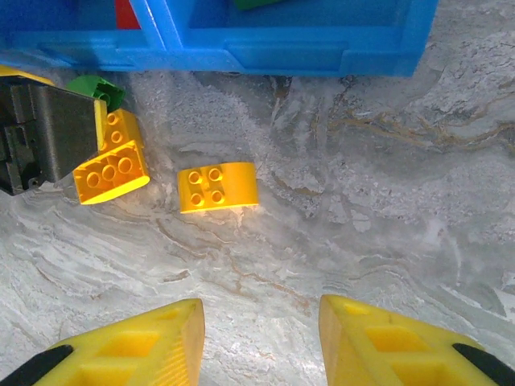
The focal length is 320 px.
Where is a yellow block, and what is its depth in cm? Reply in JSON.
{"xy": [224, 185], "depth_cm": 22.5}
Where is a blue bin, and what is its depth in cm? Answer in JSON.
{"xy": [326, 38], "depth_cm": 17.5}
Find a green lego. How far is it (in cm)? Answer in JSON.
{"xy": [93, 86], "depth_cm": 24.8}
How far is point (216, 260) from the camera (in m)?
0.244
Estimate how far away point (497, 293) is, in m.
0.193
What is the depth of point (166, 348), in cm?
6.3
